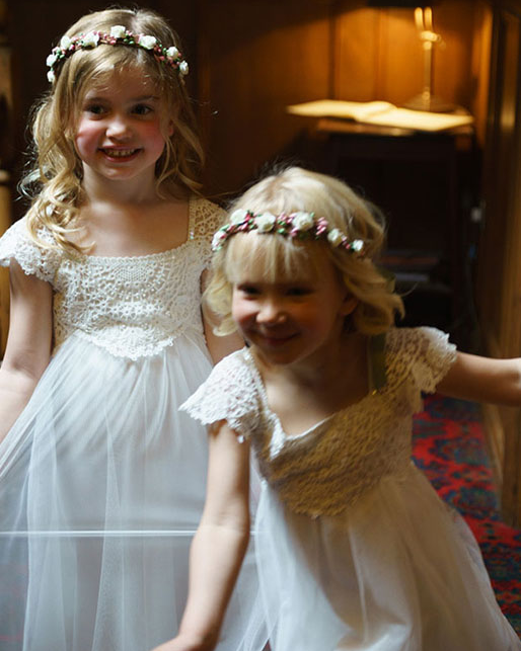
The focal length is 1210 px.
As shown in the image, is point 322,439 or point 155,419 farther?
point 155,419

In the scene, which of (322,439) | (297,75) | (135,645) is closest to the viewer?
(322,439)

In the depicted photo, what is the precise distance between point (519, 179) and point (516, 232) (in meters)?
0.13

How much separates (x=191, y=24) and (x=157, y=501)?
10.4ft

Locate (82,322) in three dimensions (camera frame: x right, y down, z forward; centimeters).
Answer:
(-30, -1, 202)

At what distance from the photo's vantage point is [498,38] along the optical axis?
3904 mm

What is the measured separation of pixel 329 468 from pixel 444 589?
0.25 meters

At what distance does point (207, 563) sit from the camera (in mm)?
1482

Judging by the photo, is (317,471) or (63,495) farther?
(63,495)

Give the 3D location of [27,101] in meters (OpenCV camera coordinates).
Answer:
(-0.91, -0.87, 4.73)

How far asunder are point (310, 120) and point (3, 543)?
318 cm

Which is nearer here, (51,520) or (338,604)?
(338,604)

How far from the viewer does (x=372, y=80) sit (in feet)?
15.7

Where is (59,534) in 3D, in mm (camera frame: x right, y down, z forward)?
(-322, 334, 1915)

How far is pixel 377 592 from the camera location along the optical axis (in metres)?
1.59

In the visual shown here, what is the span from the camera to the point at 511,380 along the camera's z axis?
1.60 metres

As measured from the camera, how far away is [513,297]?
124 inches

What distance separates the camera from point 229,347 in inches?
80.3

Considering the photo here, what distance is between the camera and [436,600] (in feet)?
5.44

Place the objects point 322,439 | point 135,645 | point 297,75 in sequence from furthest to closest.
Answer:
point 297,75
point 135,645
point 322,439

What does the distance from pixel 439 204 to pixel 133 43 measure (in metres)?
2.95

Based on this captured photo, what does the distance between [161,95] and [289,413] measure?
637mm

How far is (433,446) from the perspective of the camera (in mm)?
3682
